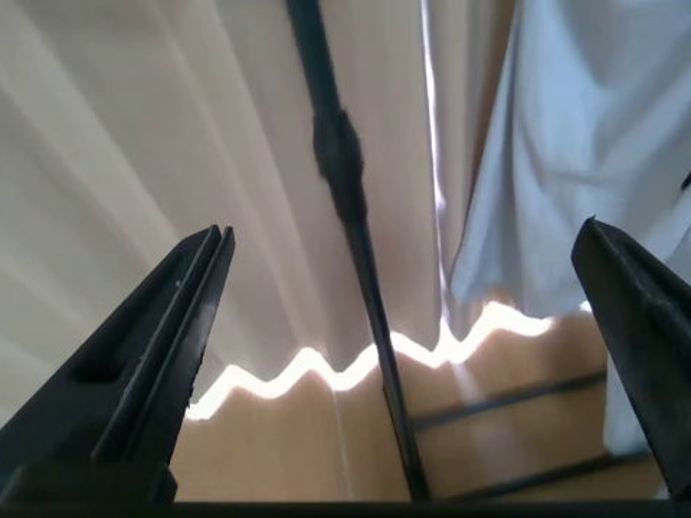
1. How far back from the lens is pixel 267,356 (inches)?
Maybe 37.0 inches.
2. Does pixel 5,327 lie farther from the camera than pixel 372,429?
No
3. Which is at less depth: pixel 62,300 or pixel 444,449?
Pixel 62,300 is the nearer one.
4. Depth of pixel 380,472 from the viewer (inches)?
That's 35.9 inches.
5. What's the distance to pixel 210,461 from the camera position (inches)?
Close to 38.2 inches.
